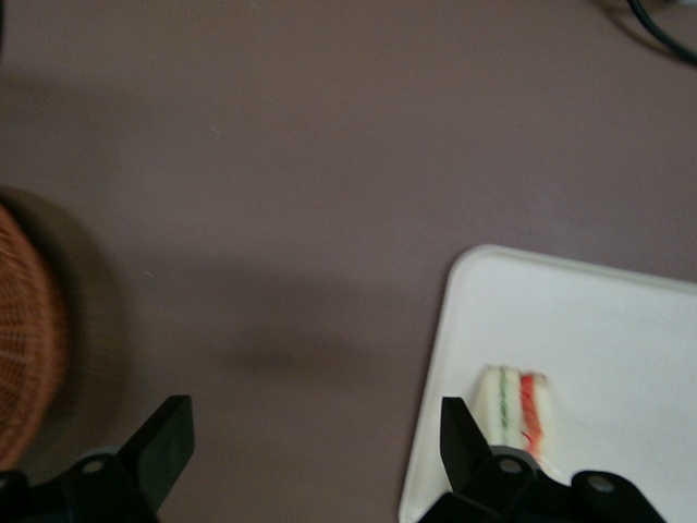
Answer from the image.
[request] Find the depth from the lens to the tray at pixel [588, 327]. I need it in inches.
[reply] 13.6 in.
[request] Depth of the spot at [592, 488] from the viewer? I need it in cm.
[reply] 9.3 cm.
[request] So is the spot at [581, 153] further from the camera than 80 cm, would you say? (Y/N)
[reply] N.
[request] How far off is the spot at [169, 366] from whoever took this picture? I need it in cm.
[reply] 38.2 cm.
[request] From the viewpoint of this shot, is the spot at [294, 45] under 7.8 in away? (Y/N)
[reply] N.
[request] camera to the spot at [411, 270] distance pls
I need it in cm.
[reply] 36.0 cm.
